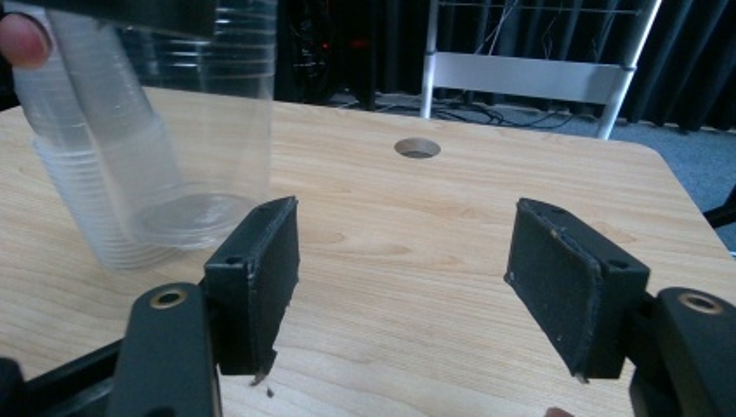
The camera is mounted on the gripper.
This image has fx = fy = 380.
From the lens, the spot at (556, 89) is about 153 cm away.
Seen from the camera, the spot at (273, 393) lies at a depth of 19 cm.
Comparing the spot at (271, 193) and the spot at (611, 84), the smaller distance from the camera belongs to the spot at (271, 193).
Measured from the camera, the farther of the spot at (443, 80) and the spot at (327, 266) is the spot at (443, 80).
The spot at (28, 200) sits 33 cm from the camera.
